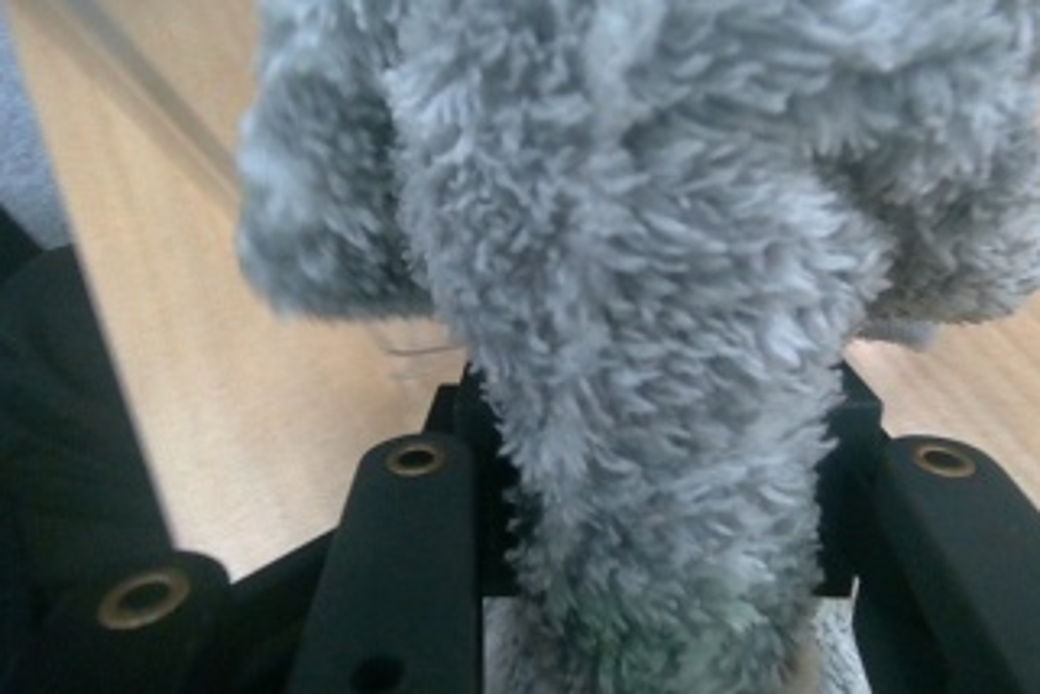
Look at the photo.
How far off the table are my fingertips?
around 5.8 cm
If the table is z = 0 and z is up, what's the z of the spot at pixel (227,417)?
around 0.0 cm
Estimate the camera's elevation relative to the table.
around 16.3 cm
